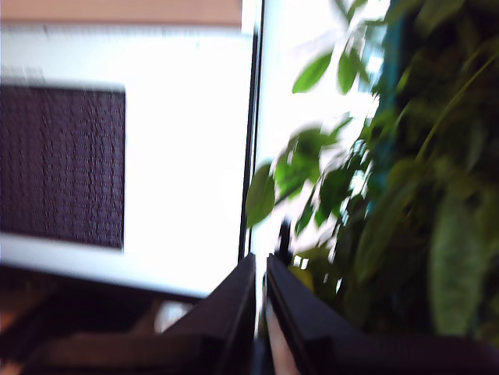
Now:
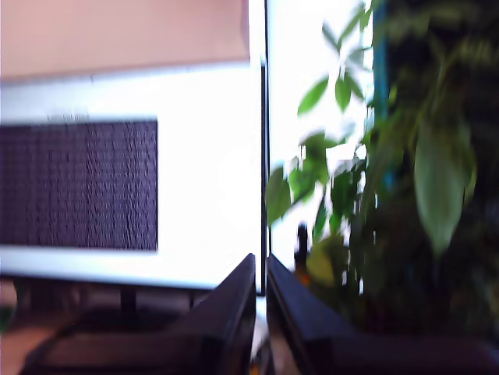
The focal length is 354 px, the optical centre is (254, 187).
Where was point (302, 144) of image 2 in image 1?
[294, 138]
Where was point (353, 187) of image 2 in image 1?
[345, 185]
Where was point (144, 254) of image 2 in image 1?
[108, 250]
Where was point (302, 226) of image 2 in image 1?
[285, 223]
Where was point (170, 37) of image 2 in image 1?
out of view
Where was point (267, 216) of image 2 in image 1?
[248, 219]
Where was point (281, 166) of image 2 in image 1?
[268, 163]
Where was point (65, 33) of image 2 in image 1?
out of view
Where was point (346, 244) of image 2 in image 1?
[331, 257]
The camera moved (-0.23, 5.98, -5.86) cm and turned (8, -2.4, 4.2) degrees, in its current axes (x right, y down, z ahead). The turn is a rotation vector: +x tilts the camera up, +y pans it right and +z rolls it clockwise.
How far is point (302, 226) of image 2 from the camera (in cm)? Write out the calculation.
Same point in image 1: (285, 223)
Lens distortion: small
With the camera's turn undone = (285, 223) rotated by (-8, 2.4, -4.2) degrees = (305, 271)
Disparity in y = 271 - 226 = 45 px
Pixels from centre = 271 - 187 = 84 px
Depth = (focal length × move down - pixels from centre × move ahead) / disparity = (354 × 5.98 - 84 × (-5.86)) / 45 = (2116.92 - (-492.24)) / 45 = 2609.16 / 45 = 58.0 cm
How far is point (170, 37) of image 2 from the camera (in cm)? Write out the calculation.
Same point in image 1: out of view, so can't triangulate
Estimated depth ≈ 50.3 cm
